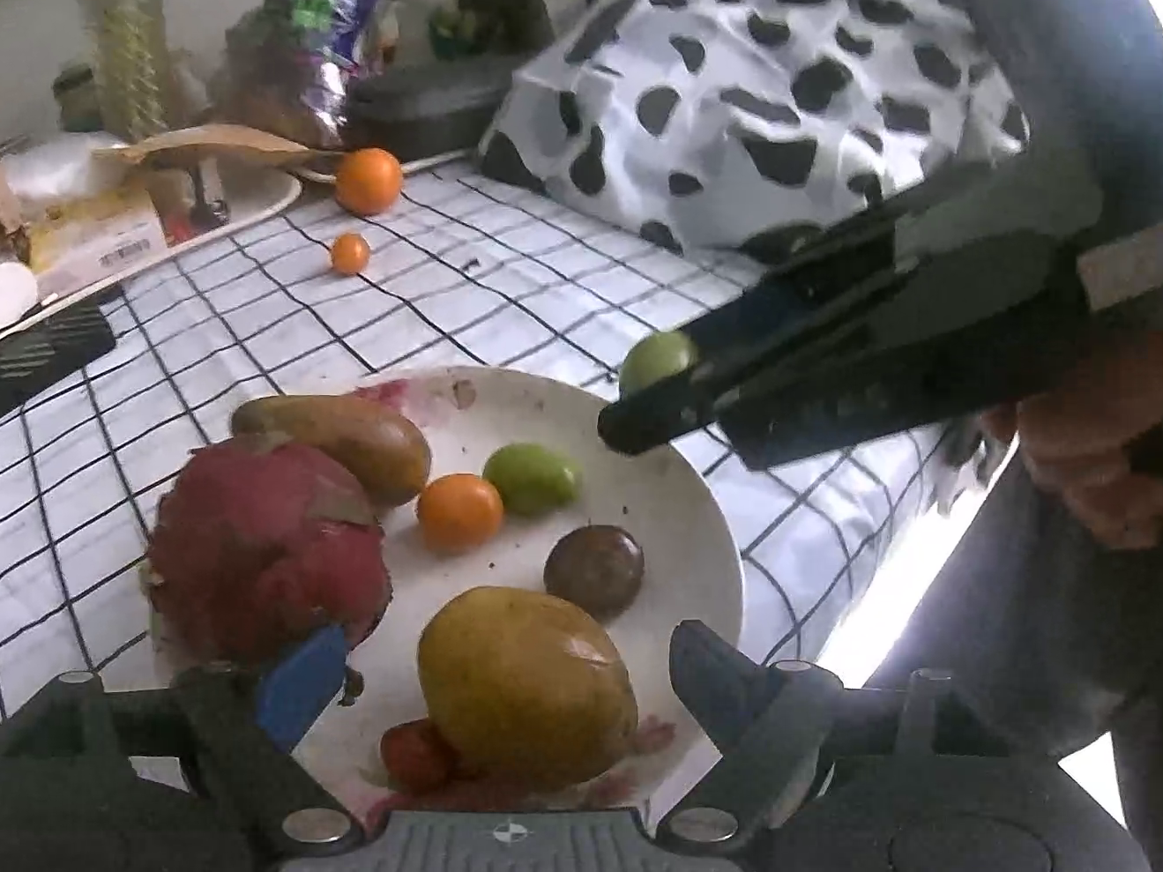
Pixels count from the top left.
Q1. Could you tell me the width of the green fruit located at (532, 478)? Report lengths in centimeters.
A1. 3.0 cm

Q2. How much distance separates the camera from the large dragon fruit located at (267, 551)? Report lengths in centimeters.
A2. 16.2 cm

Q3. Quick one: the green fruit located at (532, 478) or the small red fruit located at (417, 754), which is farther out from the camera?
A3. The green fruit

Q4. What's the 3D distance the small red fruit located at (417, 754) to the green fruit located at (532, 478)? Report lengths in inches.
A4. 4.4 in

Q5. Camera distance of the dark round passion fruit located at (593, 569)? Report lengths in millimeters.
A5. 215 mm

